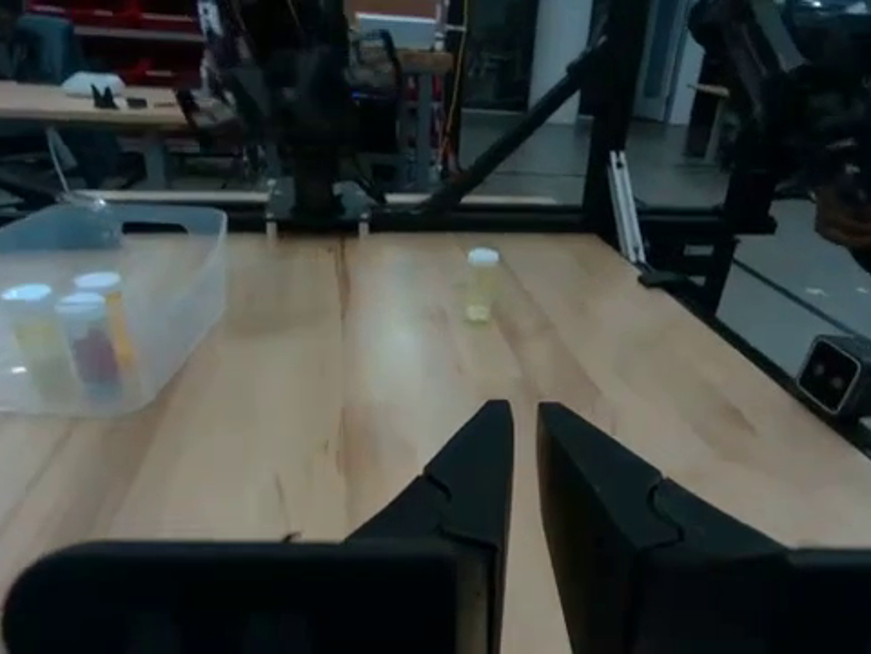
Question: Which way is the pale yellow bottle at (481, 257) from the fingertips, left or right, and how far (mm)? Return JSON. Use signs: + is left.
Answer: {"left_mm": 10}

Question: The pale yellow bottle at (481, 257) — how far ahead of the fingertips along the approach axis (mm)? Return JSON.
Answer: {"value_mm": 394}

